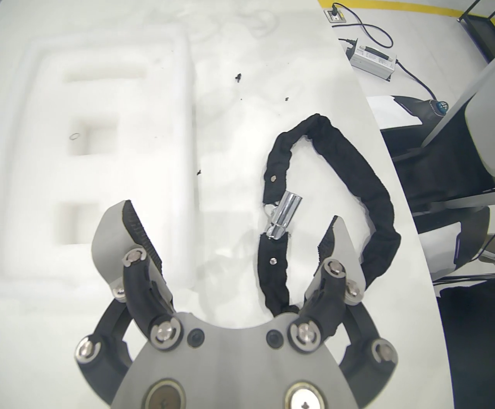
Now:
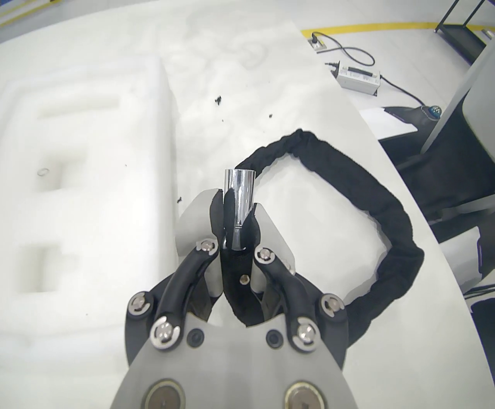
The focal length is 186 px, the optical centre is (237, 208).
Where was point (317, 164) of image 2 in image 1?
[326, 148]
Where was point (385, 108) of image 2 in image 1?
[395, 97]
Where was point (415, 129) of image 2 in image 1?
[420, 122]
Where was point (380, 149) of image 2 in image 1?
[381, 140]
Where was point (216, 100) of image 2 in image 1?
[236, 77]
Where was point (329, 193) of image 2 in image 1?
[330, 178]
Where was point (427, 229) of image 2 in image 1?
[409, 219]
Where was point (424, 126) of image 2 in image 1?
[429, 121]
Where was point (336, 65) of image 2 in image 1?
[353, 42]
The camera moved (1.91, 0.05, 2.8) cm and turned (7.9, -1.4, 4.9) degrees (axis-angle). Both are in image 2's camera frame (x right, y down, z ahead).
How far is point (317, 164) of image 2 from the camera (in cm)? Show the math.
Same point in image 1: (326, 148)
Lens distortion: small
Corrected for the turn = (326, 148) rotated by (-7.9, 1.4, -4.9) degrees = (324, 167)
Disparity in x = 324 - 317 = 7 px, too small to triangulate
Depth by eye: about 20.7 cm
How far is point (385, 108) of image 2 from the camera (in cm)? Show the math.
Same point in image 1: (395, 97)
Lens distortion: too large to triangulate
Depth by eye: about 59.3 cm
